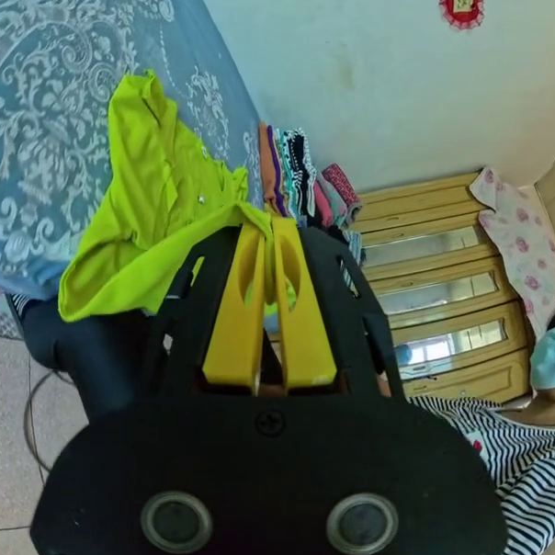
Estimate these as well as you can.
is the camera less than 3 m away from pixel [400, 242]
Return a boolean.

true

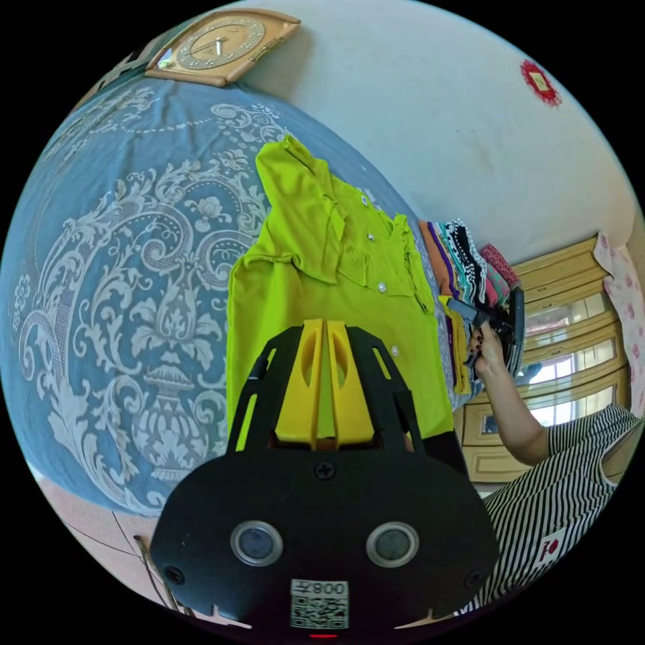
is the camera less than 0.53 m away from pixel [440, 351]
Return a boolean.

false

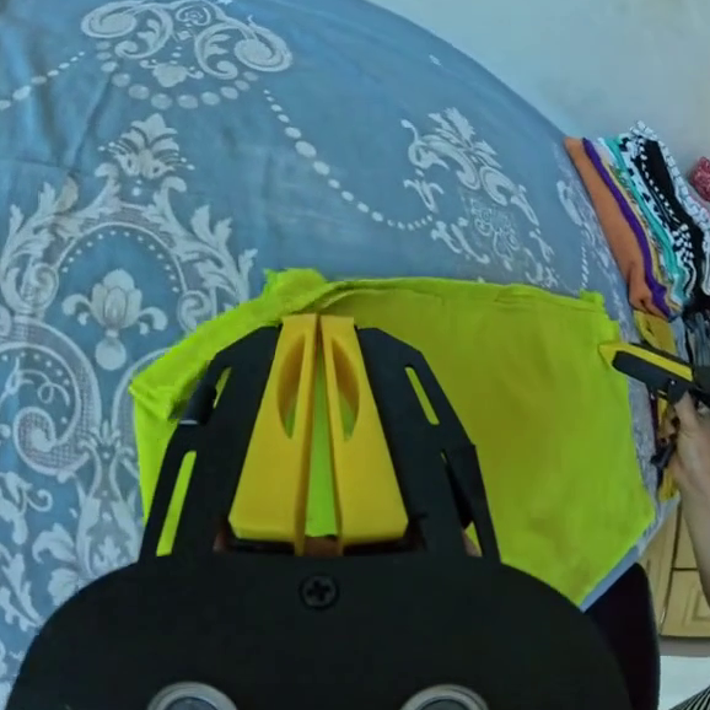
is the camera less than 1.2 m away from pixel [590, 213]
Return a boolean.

true

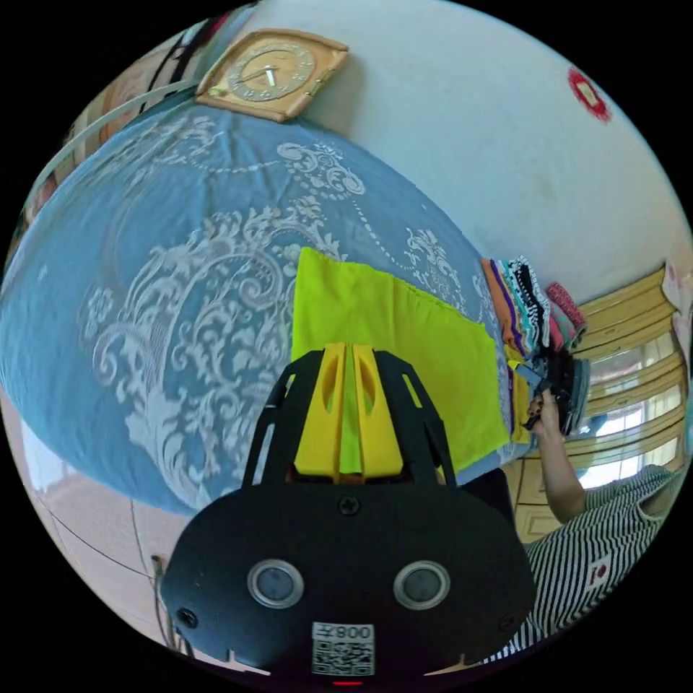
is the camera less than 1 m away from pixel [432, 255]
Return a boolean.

true

